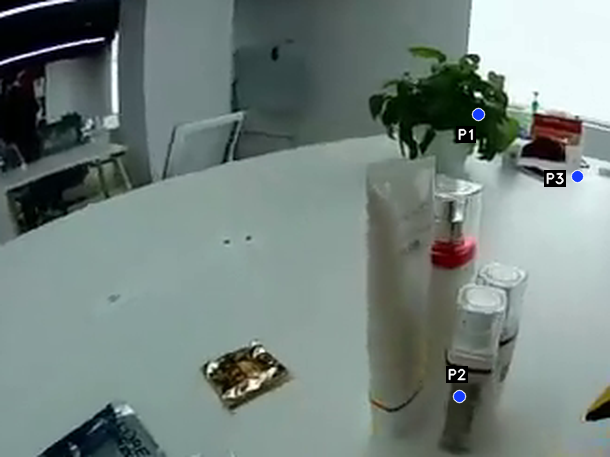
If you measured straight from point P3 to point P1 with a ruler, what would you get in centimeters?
about 50.0cm

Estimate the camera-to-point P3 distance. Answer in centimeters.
about 104.1cm

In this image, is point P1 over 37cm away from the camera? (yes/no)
yes

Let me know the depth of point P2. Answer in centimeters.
about 20.2cm

